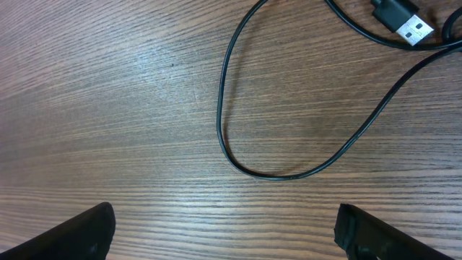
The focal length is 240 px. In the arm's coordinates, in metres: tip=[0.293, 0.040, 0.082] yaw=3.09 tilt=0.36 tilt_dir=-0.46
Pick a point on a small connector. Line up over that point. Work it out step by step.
Small connector: at (395, 11)
Where the gripper would land: (269, 141)
Offset right in the picture ≈ 0.066 m
Offset up in the picture ≈ 0.086 m
Picture right, in the arm's axes = (cos(yaw), sin(yaw)) = (cos(3.09), sin(3.09)) = (-0.999, 0.052)
Picture up, in the arm's axes = (-sin(yaw), cos(yaw)) = (-0.052, -0.999)
Move = offset right × picture right + offset up × picture up = 0.066 × (-0.999, 0.052) + 0.086 × (-0.052, -0.999) = (-0.070, -0.082) m
Target = tip + move = (0.293, 0.040) + (-0.070, -0.082) = (0.223, -0.042) m
Distance to move = √((-0.070)² + (-0.082)²) = 0.108 m
Lined up before moving (within 0.02 m)? 0.108 ≥ 0.02, so no
